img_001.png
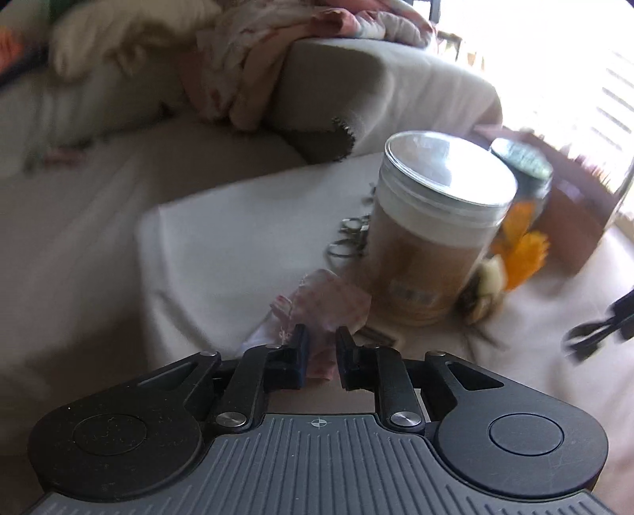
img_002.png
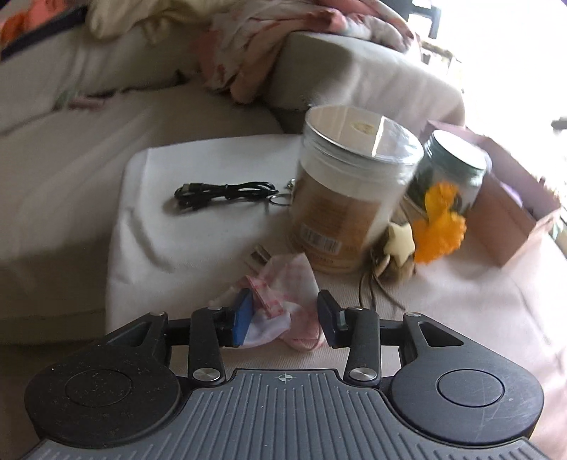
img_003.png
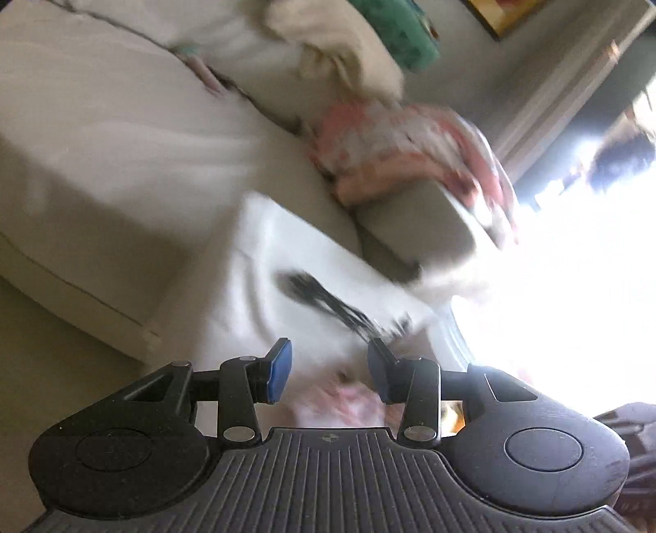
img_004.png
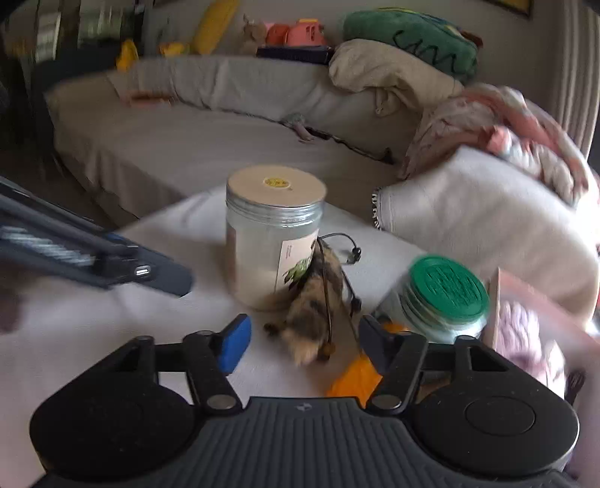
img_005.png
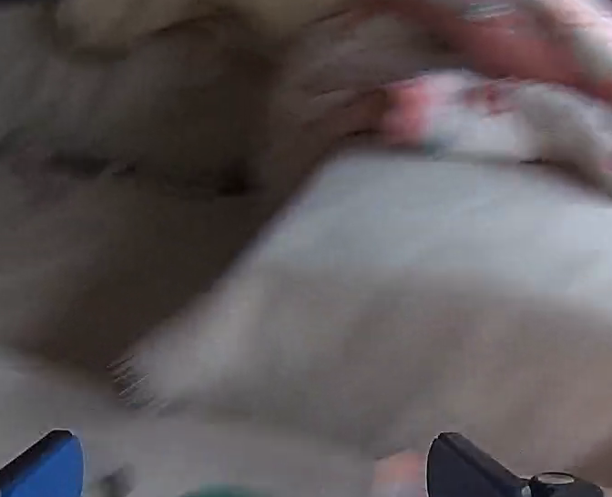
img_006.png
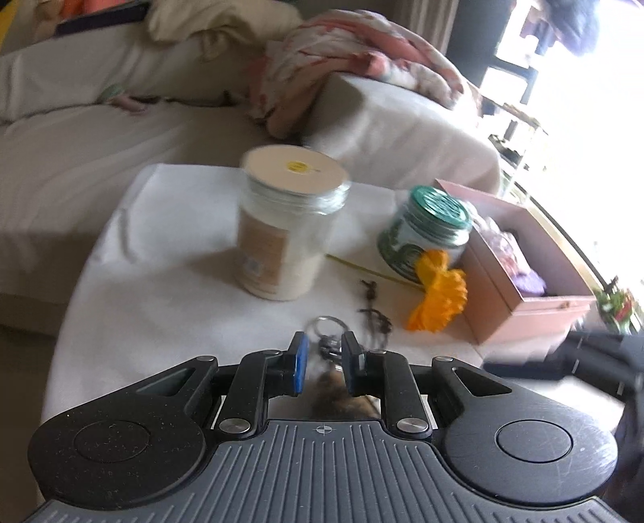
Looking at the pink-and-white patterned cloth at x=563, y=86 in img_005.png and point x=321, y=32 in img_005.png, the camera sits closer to the pink-and-white patterned cloth at x=563, y=86 in img_005.png.
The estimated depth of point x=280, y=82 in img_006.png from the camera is 56.7 centimetres.
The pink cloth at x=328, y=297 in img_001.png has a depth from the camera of 15.4 centimetres.
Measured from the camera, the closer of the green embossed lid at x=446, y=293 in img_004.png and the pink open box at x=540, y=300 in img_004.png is the green embossed lid.
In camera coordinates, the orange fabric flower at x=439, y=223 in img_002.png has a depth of 19.0 centimetres.
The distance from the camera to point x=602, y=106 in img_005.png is 44.7 centimetres.
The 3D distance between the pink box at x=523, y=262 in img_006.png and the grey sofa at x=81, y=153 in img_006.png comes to 78.3 centimetres.
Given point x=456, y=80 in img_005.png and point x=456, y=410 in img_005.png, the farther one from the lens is point x=456, y=80 in img_005.png.
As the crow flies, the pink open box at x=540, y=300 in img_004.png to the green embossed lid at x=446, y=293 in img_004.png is 14.7 centimetres.
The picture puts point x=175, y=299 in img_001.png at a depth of 18.9 centimetres.
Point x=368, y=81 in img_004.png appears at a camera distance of 74.6 centimetres.
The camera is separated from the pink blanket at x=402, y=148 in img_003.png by 59.3 centimetres.
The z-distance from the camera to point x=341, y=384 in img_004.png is 16.5 centimetres.
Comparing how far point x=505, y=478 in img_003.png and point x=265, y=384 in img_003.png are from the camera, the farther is point x=265, y=384 in img_003.png.
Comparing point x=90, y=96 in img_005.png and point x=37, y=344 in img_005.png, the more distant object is point x=90, y=96 in img_005.png.
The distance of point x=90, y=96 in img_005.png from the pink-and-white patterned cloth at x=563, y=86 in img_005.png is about 75.9 centimetres.
